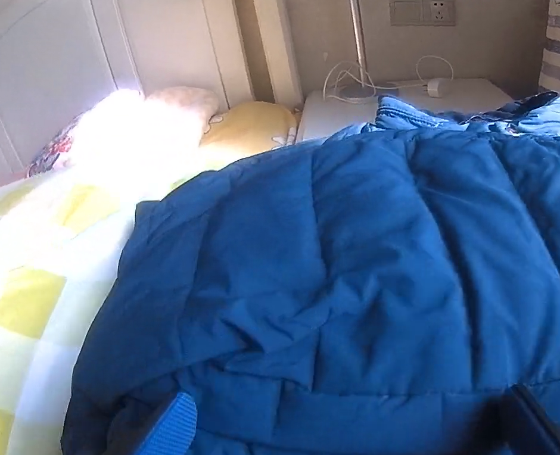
[INFO] the nightstand @ <478, 96> depth value: 30 in
[INFO] camera range to pixel <129, 101>: 32 in
[INFO] point-to-point distance pixel <129, 101>–pixel <314, 224>: 33 in
